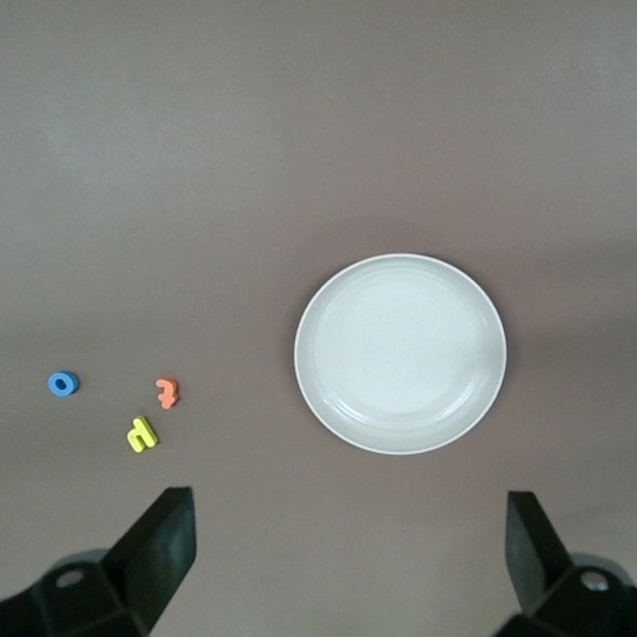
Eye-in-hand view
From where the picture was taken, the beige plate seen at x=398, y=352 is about 517 mm away.
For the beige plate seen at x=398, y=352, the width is 200 mm.
